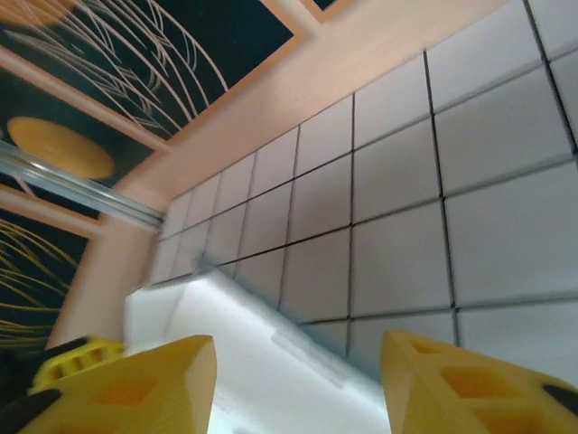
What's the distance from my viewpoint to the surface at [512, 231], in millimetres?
The depth is 266 millimetres.
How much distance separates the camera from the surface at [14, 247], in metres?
0.664 metres from the camera.
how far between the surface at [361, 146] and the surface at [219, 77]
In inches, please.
My estimate is 8.4 inches.
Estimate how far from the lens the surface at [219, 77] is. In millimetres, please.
About 477 millimetres from the camera.
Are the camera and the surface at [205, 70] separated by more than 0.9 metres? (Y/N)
N
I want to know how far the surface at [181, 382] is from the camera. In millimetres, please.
Roughly 69 millimetres from the viewpoint.
